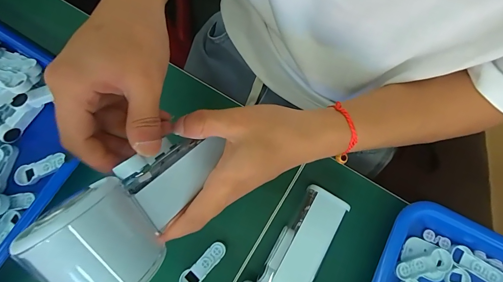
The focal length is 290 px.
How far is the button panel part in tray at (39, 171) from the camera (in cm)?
28.6
